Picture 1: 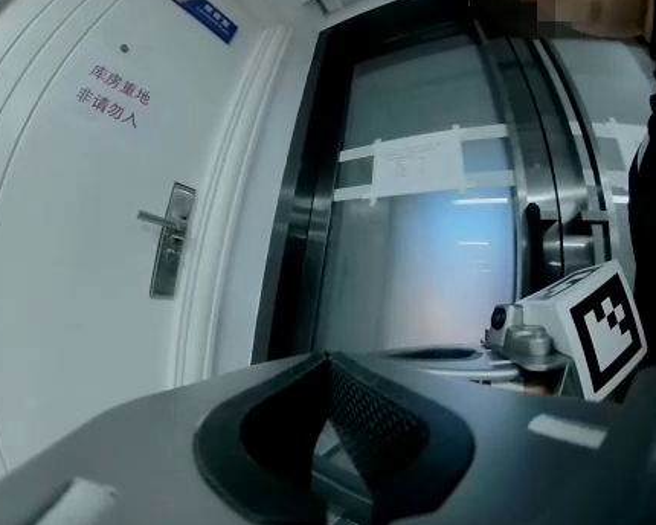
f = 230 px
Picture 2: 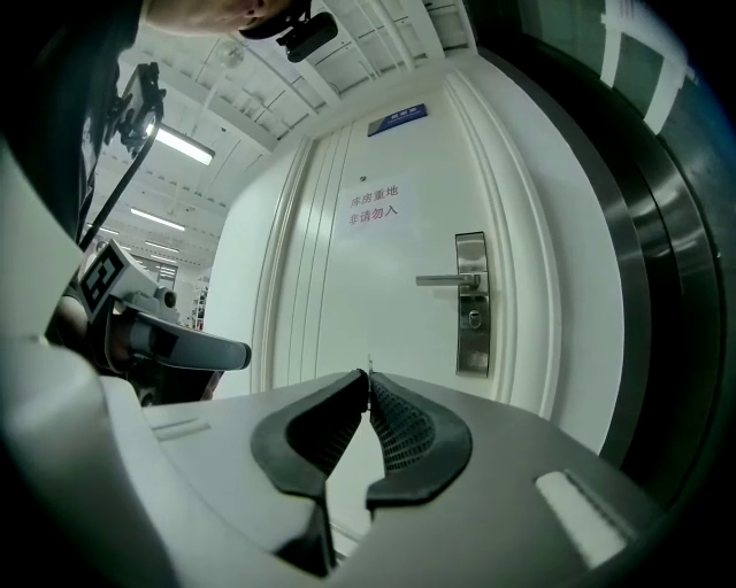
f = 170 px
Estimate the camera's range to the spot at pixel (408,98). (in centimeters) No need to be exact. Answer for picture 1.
78 centimetres
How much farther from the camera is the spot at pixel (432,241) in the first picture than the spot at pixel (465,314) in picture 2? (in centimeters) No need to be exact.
32 centimetres
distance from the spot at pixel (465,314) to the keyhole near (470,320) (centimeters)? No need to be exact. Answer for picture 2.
2 centimetres
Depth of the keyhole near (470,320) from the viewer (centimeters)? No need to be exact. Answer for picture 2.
33 centimetres
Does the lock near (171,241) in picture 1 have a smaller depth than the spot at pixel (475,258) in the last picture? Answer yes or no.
no
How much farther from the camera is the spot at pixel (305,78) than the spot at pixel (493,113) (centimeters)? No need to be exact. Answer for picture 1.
34 centimetres
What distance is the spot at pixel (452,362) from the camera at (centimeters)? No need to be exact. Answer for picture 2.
34 centimetres
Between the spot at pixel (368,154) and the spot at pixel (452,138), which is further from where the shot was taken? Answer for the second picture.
the spot at pixel (368,154)
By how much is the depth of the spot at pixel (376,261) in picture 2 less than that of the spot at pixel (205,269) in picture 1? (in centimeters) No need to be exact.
12 centimetres
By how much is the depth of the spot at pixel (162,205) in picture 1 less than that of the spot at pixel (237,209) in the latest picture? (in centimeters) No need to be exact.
93 centimetres
